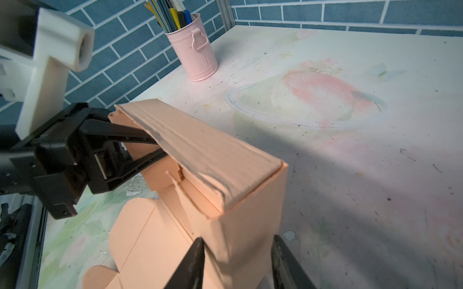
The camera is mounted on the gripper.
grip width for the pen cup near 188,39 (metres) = 0.09
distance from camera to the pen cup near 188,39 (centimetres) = 38
